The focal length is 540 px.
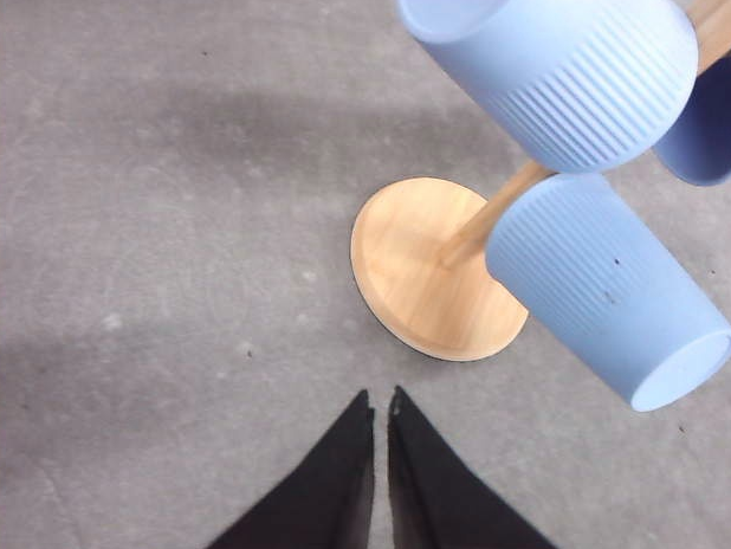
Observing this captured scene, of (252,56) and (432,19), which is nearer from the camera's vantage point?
(432,19)

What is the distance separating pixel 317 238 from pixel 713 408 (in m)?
0.371

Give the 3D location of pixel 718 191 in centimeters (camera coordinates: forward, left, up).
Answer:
(60.6, -40.3, 9.5)

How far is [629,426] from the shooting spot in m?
0.419

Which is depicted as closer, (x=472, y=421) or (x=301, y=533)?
(x=301, y=533)

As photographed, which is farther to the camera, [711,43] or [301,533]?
[711,43]

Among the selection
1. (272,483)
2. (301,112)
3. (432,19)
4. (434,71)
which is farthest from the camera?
(434,71)

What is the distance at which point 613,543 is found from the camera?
370 mm

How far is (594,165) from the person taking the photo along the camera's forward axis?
0.761 feet

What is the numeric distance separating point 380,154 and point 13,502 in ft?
1.105

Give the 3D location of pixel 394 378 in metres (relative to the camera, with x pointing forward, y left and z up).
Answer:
(0.367, -0.020, -0.071)

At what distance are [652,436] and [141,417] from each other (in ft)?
1.232

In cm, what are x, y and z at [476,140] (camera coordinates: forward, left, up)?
(50.0, -10.3, 12.5)

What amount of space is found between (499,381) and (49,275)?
11.97 inches

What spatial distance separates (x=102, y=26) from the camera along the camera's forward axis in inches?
16.15

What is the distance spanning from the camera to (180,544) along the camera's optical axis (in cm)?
28.5

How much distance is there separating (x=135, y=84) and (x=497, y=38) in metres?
0.313

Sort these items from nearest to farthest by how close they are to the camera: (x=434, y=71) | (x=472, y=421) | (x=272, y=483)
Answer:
(x=272, y=483), (x=472, y=421), (x=434, y=71)

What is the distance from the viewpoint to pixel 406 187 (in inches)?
16.94

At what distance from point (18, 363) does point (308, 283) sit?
173 mm

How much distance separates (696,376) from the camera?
0.251 metres

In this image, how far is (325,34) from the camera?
1.613ft

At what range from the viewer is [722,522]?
409 mm
